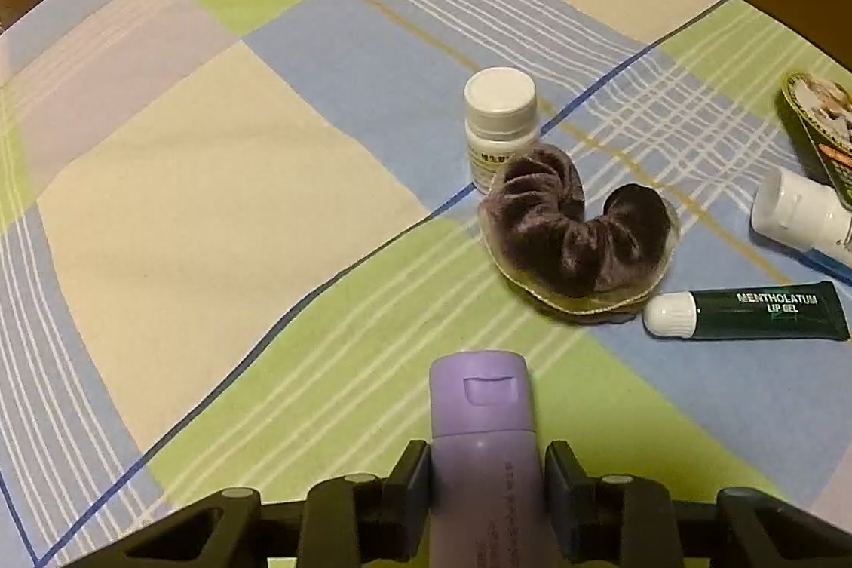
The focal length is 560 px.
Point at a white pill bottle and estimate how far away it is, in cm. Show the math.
Position in the image: (501, 121)
Edge pixels: (464, 131), (538, 128)
Size in the image = √((538 − 464)² + (131 − 128)²) = 74 px
Physical size ≈ 2.6 cm
Distance = focal length × physical size / size in the image = 560 × 2.6 / 74 = 19.7 cm
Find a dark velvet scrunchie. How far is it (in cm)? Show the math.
Position in the image: (575, 234)
Edge pixels: (491, 191), (657, 264)
Size in the image = √((657 − 491)² + (264 − 191)²) = 181 px
Physical size ≈ 5.6 cm
Distance = focal length × physical size / size in the image = 560 × 5.6 / 181 = 17.3 cm
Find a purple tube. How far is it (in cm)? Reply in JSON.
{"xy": [481, 411], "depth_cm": 14.3}
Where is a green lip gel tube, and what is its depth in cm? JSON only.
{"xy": [760, 313], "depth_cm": 18.0}
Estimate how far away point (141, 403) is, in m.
0.180
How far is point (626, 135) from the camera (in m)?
0.228
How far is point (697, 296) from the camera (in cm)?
18.1
